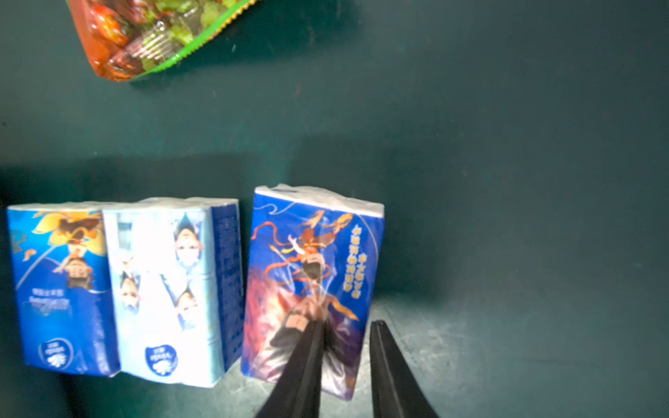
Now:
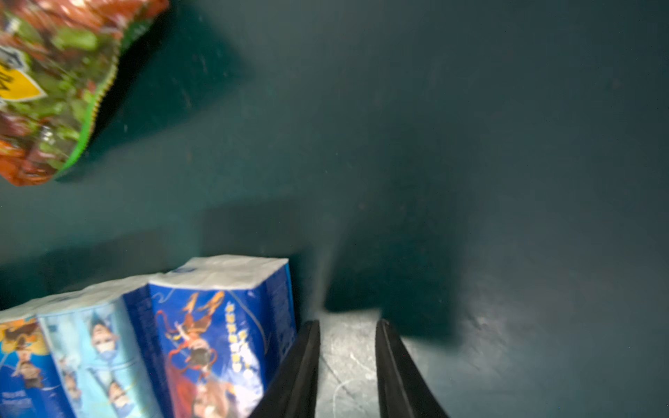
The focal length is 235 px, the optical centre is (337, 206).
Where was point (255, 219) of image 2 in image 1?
[353, 165]
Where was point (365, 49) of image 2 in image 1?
[500, 35]
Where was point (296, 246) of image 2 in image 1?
[389, 197]
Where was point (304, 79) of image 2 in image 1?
[437, 46]
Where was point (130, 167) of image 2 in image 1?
[226, 87]
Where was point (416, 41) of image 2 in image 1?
[547, 39]
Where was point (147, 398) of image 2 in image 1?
[214, 316]
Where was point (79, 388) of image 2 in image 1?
[140, 294]
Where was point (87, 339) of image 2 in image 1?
[170, 242]
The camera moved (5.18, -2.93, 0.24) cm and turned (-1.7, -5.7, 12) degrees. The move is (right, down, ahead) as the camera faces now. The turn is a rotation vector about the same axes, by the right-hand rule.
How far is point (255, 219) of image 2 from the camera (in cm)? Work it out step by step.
Same point in image 1: (353, 165)
Lens distortion: small
Corrected for the turn = (353, 165) rotated by (1.7, 5.7, -12) degrees = (367, 152)
Disparity in x = 367 - 255 = 112 px
Pixels from centre = 367 - 337 = 30 px
Depth = (focal length * move right - pixels from centre * move ahead) / disparity = (235 * 5.18 - 30 * 0.24) / 112 = (1217.3 - 7.2) / 112 = 1210.1 / 112 = 10.8 cm
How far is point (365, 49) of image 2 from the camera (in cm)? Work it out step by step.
Same point in image 1: (500, 35)
Lens distortion: small, but non-square pixels can throw off triangulation
Depth by eye ≈ 8.8 cm
